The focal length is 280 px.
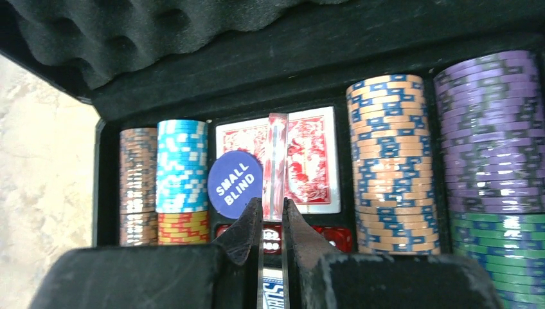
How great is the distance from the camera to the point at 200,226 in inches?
7.94

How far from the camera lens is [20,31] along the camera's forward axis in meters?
0.189

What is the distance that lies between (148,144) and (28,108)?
1.086ft

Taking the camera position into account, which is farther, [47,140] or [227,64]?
[47,140]

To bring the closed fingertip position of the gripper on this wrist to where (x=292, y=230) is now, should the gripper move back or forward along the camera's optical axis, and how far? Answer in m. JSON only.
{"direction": "back", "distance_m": 0.052}

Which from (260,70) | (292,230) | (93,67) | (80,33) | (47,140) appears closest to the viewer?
(292,230)

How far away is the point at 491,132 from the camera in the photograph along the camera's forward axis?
0.117m

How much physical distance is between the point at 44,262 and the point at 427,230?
0.447 metres

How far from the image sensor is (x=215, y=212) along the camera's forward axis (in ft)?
0.674

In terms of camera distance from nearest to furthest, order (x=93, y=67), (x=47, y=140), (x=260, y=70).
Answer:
(x=260, y=70)
(x=93, y=67)
(x=47, y=140)

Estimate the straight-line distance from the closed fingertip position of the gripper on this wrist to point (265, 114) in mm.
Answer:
71

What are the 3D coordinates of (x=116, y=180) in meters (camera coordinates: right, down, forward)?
(-0.141, 0.019, 0.242)

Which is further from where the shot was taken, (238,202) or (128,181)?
(128,181)

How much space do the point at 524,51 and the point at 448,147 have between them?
4.8cm

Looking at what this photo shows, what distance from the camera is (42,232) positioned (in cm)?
36.6

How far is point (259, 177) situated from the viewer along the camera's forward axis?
0.187 meters

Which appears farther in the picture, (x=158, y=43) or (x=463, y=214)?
(x=158, y=43)

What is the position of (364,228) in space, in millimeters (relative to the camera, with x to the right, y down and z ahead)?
(44, 35, 141)

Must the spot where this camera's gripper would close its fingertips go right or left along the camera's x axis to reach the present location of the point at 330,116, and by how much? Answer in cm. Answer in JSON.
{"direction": "right", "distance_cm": 3.4}

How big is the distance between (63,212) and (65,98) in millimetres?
149

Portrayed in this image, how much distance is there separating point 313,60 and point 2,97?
564mm

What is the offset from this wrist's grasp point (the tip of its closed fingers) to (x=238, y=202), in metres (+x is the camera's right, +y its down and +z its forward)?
(-0.025, 0.004, 0.044)

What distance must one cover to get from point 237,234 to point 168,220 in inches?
4.93

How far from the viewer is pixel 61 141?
36.1 centimetres

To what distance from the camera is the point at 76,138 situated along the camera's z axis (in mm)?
345

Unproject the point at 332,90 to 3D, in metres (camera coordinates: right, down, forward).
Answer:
(0.032, -0.040, 0.163)

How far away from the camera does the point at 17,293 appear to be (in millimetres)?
383
